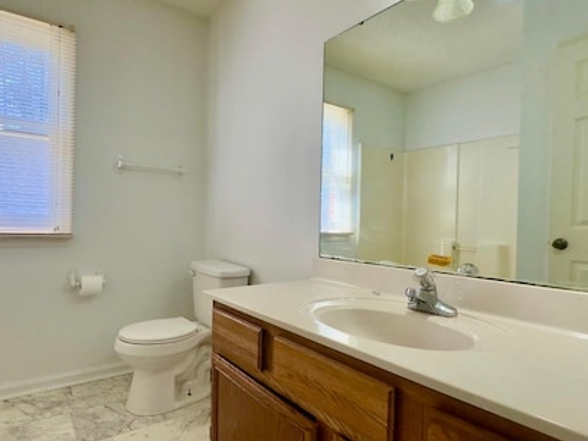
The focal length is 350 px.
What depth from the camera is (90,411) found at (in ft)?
5.83

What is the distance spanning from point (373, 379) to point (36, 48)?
7.94 ft

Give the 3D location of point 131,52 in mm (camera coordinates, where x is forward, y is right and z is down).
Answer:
(2288, -1073, -1100)

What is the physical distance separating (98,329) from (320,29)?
2154mm

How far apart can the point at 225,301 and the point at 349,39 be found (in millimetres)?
1209

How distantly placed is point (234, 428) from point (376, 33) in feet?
5.23

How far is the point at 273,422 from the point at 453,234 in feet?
2.73

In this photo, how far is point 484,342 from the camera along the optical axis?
2.75ft

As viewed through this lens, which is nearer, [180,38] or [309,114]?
[309,114]

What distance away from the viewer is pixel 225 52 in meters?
2.40

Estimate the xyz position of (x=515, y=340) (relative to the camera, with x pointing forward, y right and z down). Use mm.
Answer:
(841, 504, 278)

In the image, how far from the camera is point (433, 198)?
4.25ft

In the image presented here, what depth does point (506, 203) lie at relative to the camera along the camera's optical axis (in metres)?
1.11

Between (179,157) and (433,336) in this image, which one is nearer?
(433,336)

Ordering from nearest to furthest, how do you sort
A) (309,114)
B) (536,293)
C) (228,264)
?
(536,293) < (309,114) < (228,264)

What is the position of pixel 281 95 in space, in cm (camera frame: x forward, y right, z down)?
(190, -7, -66)

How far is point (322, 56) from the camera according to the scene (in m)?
1.68

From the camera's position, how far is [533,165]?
105 centimetres

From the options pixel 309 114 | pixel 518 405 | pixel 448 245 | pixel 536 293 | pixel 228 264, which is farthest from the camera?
pixel 228 264

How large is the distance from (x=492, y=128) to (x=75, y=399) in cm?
237

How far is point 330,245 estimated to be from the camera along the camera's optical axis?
1616mm

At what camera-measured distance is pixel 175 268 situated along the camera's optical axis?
97.8 inches

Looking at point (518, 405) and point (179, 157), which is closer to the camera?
point (518, 405)
